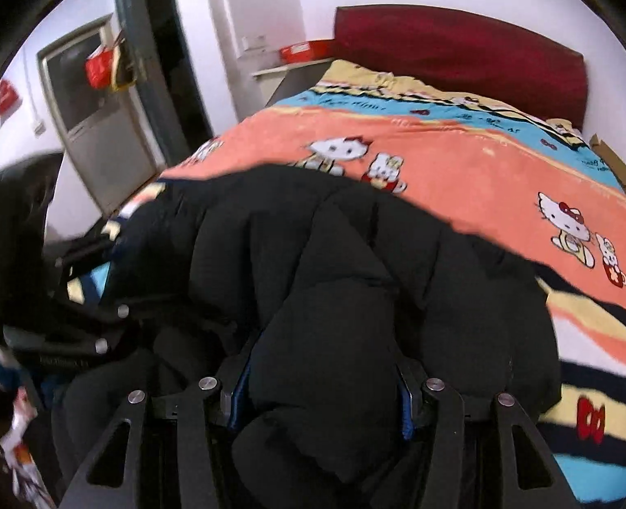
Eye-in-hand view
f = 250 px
* **depth reading for point 197,117:** 149.9 cm
* **point 242,90 distance from point 164,307:** 136.6 cm
* **camera-to-point 164,307 distance:** 14.1 cm
* **depth reading for point 242,90:** 111.1 cm
* **point 197,117 → point 476,143 length:** 175.3 cm
* **nearer to lens (point 136,142 / point 476,143):** point 476,143
* **depth to point 375,161:** 49.0 cm
